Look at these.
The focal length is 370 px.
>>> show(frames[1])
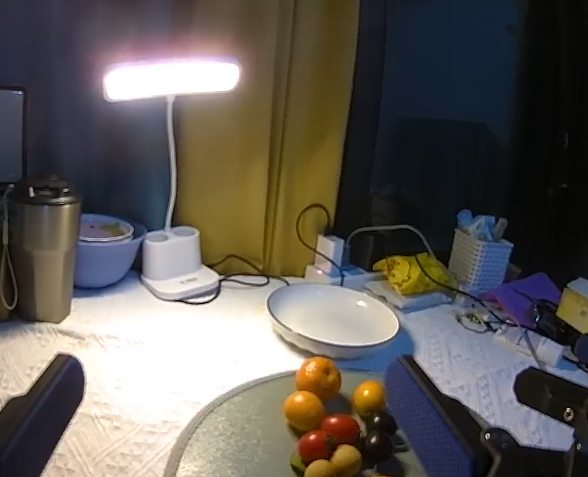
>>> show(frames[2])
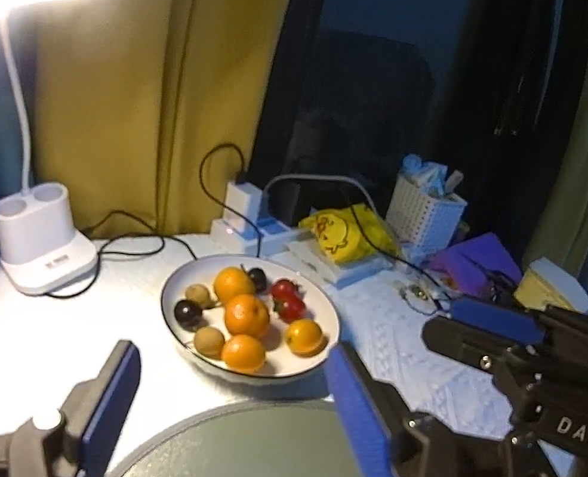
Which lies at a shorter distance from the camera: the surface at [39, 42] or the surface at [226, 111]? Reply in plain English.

Of the surface at [226, 111] and the surface at [39, 42], the one nearer the lens is the surface at [39, 42].

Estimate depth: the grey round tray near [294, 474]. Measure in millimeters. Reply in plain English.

Measured from the camera, the grey round tray near [294, 474] is 227 millimetres away.

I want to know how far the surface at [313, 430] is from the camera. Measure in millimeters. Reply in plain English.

The z-distance from the camera to the surface at [313, 430] is 268 millimetres.

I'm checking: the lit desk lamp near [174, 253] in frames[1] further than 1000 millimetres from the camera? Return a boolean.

false

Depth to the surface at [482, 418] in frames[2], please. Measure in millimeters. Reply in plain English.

From the look of it, the surface at [482, 418] in frames[2] is 320 millimetres from the camera.

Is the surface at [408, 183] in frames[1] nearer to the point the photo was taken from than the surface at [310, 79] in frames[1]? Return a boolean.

false

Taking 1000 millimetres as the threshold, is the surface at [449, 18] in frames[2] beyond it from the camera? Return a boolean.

false

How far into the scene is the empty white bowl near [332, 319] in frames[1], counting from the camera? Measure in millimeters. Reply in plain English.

The distance from the camera to the empty white bowl near [332, 319] in frames[1] is 496 millimetres.

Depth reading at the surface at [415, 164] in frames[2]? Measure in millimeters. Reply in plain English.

The depth at the surface at [415, 164] in frames[2] is 566 millimetres.

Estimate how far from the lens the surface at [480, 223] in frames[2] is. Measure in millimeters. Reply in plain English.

The depth at the surface at [480, 223] in frames[2] is 1124 millimetres.

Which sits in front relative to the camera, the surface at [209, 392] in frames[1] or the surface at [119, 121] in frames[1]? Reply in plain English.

Checking the surface at [209, 392] in frames[1] against the surface at [119, 121] in frames[1], the one with less depth is the surface at [209, 392] in frames[1].

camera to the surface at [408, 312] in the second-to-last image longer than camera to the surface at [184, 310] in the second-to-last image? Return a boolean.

true

